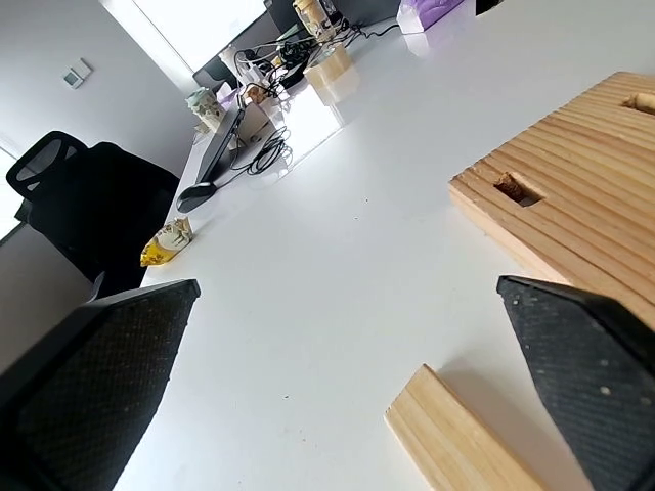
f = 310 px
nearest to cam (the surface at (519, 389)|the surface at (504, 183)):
the surface at (519, 389)
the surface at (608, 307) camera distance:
61 millimetres
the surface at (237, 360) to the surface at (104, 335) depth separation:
229 millimetres
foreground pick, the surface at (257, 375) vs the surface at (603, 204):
the surface at (603, 204)
